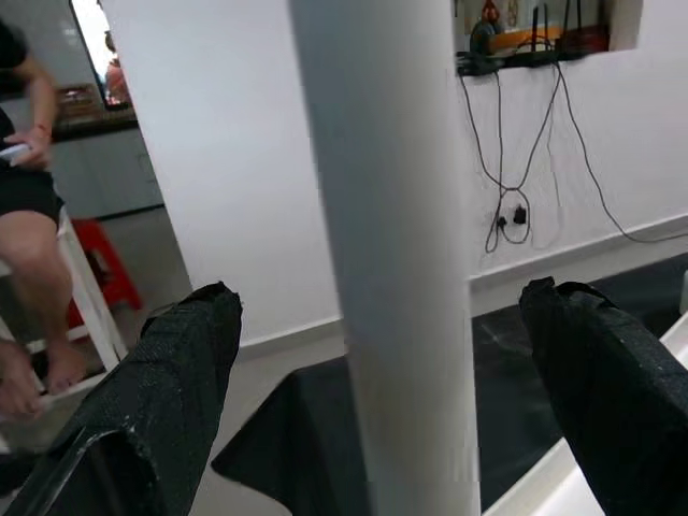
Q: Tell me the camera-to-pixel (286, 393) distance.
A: 0.314m
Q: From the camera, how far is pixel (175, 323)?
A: 0.080m
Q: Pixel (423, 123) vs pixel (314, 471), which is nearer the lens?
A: pixel (423, 123)
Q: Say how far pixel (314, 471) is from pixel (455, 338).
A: 0.200m
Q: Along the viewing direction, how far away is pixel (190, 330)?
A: 0.079m
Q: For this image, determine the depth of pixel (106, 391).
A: 0.064m
